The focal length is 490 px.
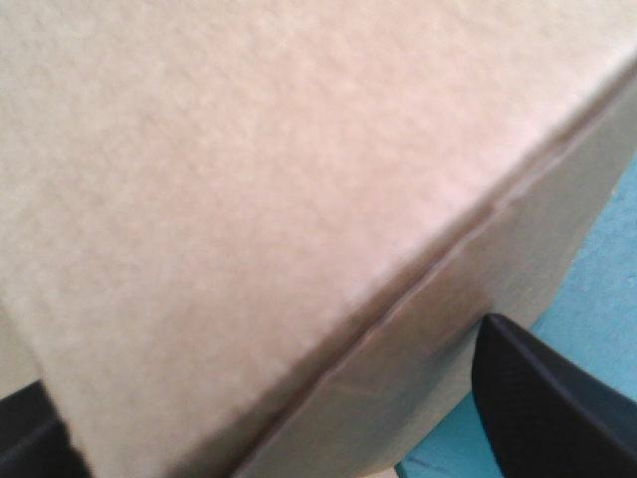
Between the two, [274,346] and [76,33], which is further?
[76,33]

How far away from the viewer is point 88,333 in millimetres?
71

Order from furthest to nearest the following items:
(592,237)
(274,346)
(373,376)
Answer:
(592,237), (373,376), (274,346)

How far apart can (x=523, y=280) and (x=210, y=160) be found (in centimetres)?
8.7

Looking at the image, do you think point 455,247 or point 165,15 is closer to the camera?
point 455,247

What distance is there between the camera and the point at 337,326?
63 millimetres

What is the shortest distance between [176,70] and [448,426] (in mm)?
198

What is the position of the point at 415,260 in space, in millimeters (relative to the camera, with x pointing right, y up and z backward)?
(13, -6, -65)

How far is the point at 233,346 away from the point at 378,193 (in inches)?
1.12

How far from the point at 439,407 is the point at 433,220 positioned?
140 millimetres

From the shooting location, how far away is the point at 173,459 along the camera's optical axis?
6.4cm

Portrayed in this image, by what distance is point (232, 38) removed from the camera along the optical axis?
0.09 metres

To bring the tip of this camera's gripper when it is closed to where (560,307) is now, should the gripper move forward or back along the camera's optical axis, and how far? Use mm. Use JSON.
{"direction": "forward", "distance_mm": 102}

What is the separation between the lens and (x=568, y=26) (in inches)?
3.02

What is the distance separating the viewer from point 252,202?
0.07 m

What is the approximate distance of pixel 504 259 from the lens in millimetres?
92

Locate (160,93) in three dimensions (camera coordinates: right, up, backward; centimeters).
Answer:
(-2.8, 2.2, -8.9)

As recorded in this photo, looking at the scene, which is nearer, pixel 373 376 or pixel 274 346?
pixel 274 346

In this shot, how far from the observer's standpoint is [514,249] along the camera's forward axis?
9.3cm

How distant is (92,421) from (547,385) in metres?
0.07

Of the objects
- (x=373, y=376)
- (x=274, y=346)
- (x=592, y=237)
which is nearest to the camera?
(x=274, y=346)

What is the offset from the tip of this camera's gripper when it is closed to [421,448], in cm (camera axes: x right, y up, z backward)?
(4.6, -7.3, -10.1)

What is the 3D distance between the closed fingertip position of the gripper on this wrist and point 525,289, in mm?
59

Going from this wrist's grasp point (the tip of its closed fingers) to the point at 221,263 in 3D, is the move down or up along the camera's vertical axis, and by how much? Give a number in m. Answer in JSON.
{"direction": "up", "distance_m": 0.025}

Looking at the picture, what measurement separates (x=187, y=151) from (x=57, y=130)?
30 mm

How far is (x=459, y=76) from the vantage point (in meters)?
0.08

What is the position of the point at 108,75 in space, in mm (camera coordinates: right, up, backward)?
(-39, 27, -94)
